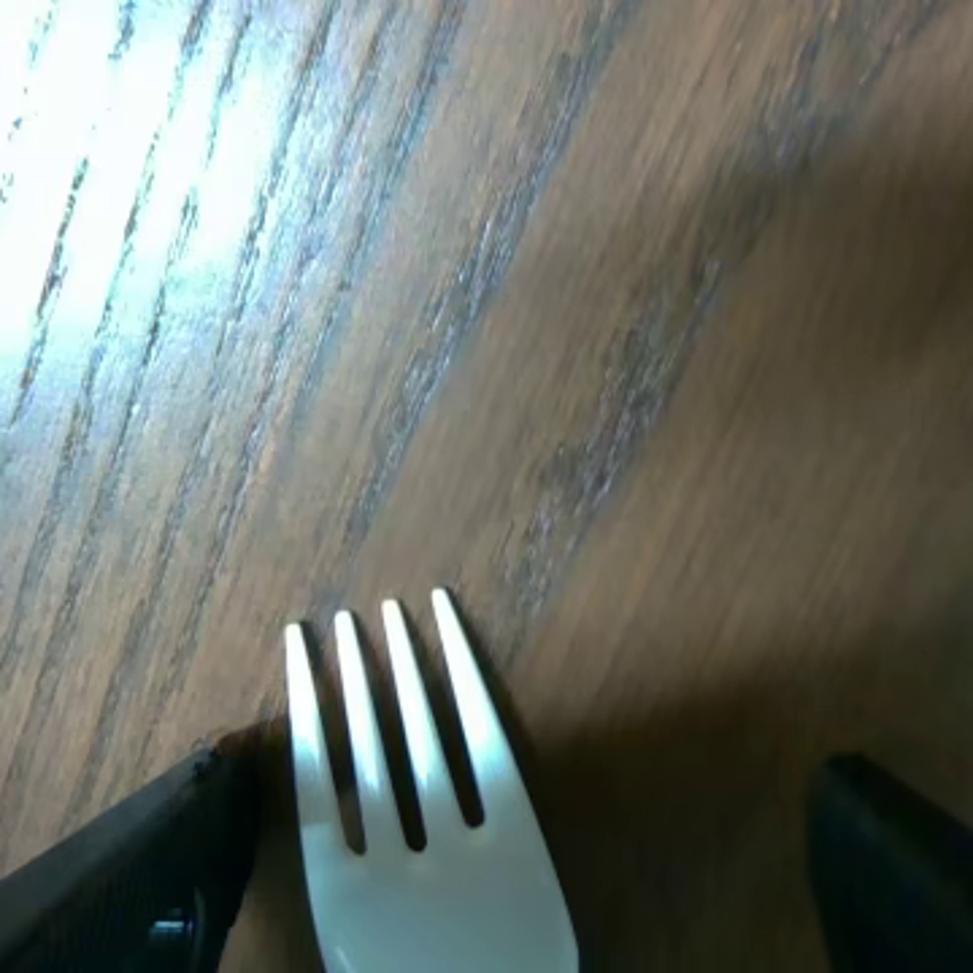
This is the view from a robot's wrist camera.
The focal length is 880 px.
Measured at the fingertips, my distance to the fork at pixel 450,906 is 1.7cm.
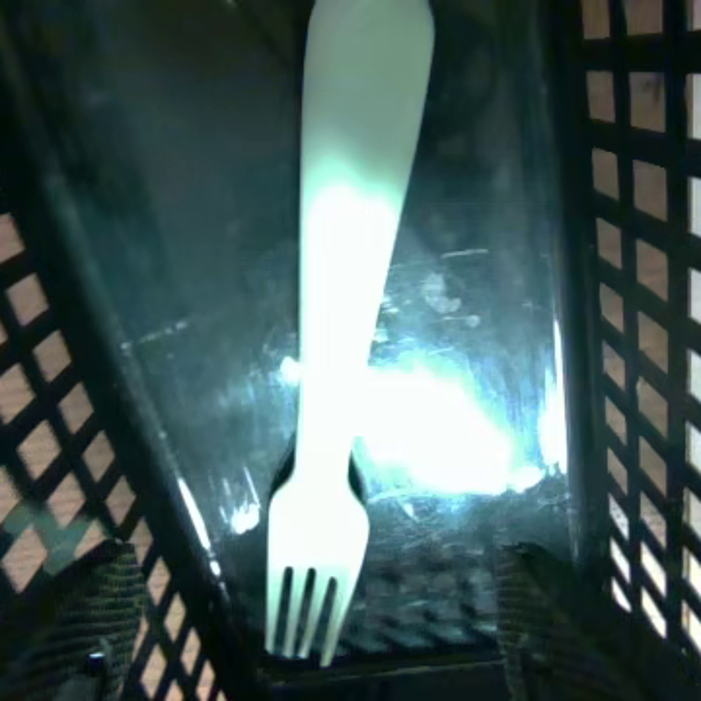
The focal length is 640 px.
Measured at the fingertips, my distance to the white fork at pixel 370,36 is 8.9cm.
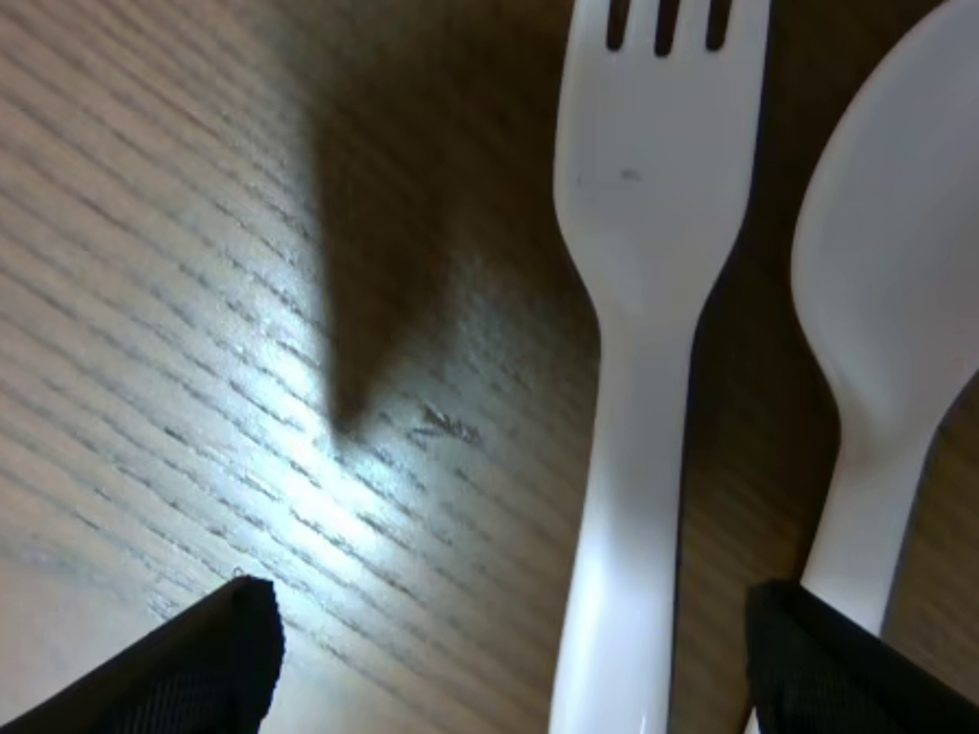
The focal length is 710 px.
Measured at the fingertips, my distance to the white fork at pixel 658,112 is 7.1cm.
